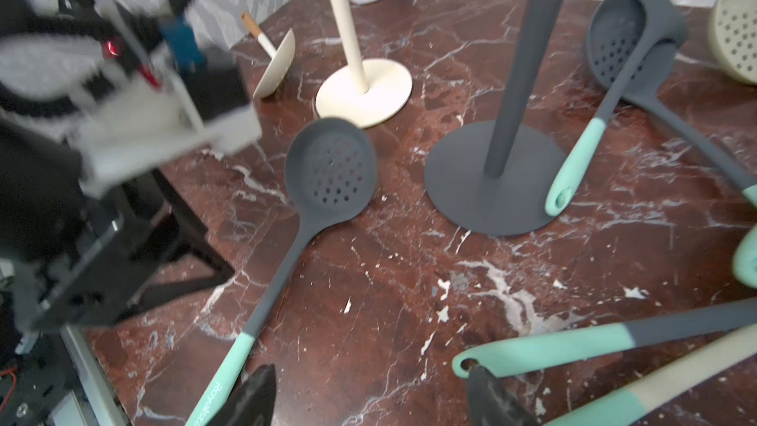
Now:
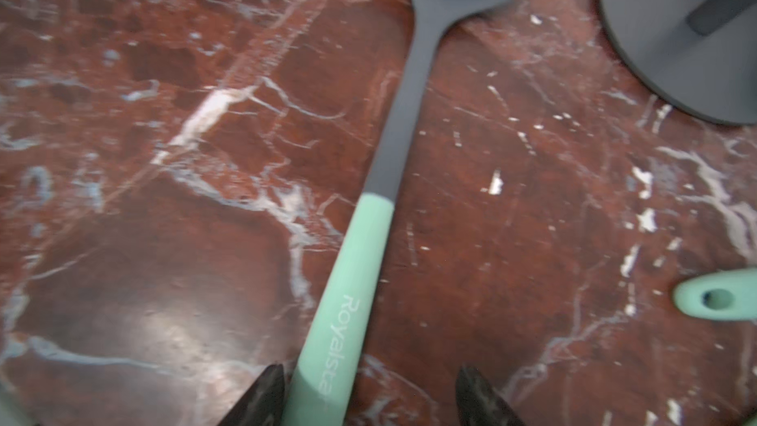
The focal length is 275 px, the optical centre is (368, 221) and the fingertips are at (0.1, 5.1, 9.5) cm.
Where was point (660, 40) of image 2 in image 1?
[464, 187]
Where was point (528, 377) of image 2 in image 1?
[352, 422]
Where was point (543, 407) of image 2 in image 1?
out of view
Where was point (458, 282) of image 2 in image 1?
[320, 367]
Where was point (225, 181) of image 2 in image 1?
[219, 326]
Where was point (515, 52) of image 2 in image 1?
[369, 222]
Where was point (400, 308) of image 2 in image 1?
[289, 384]
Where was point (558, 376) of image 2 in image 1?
[370, 421]
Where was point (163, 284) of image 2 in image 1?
[190, 379]
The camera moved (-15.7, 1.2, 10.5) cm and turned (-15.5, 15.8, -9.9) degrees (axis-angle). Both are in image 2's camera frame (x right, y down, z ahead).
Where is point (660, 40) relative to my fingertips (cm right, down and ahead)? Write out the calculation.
Same point in image 1: (464, 187)
Lens distortion: small
Without the rotation = (464, 187) rotated by (15.5, -15.8, 9.9) degrees = (399, 122)
Disparity in x = 399 - 660 = -261 px
Pixels from centre = 399 - 368 = 31 px
Depth = (focal length * move right - pixels from centre * move ahead) / disparity = (275 * (-15.7) - 31 * 10.5) / (-261) = (-4317.5 - 325.5) / (-261) = -4643 / (-261) = 17.8 cm
Right of the camera ≈ 19.0 cm
Down from the camera ≈ -11.0 cm
From the fingertips = (right, down, depth) - fingertips = (19.0, -11.0, 17.8) - (0.1, 5.1, 9.5) = (18.9, -16.1, 8.3) cm
Would closing now pinch that exact spot? no
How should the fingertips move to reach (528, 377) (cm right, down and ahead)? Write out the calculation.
Same point in image 1: (352, 422)
Lens distortion: small
Without the rotation = (352, 422) rotated by (15.5, -15.8, 9.9) degrees = (254, 322)
Disparity in x = 254 - 528 = -274 px
Pixels from centre = 254 - 368 = -114 px
Depth = (focal length * move right - pixels from centre * move ahead) / disparity = (275 * (-15.7) - (-114) * 10.5) / (-274) = (-4317.5 - (-1197)) / (-274) = -3120.5 / (-274) = 11.4 cm
Right of the camera ≈ 6.6 cm
Down from the camera ≈ 6.0 cm
From the fingertips = (right, down, depth) - fingertips = (6.6, 6.0, 11.4) - (0.1, 5.1, 9.5) = (6.5, 0.9, 1.9) cm
Would closing now pinch that exact spot? no
